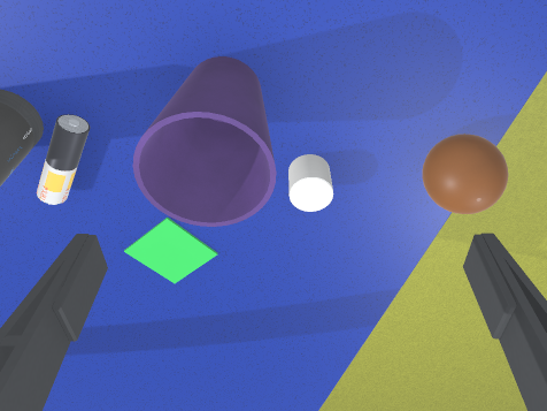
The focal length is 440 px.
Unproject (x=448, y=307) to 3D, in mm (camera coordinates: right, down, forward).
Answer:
(675, 390, 1680)

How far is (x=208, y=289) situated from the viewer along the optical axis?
16.84 inches

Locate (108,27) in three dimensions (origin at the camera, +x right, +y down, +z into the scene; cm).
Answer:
(-10.2, -11.1, 26.7)

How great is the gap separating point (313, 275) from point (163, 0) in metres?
0.267

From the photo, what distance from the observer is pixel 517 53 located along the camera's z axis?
0.895 ft

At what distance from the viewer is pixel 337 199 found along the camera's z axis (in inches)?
13.98

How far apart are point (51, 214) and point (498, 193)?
34.1cm

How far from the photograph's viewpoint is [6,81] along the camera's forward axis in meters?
0.292

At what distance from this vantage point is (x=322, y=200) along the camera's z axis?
31.7 cm

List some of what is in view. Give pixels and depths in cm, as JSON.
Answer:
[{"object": "battery", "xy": [62, 158], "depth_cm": 30.6}, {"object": "tile", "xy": [170, 251], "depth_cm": 39.2}, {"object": "ball", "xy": [464, 174], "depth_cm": 27.6}, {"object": "cylinder", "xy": [310, 183], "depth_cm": 30.7}, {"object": "cup", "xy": [209, 152], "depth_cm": 28.1}]

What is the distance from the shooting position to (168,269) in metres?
0.407

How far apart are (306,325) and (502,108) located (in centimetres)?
28.4

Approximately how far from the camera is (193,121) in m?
0.289

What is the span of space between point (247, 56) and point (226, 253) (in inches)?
7.25

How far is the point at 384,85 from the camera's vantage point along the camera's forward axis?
11.39 inches
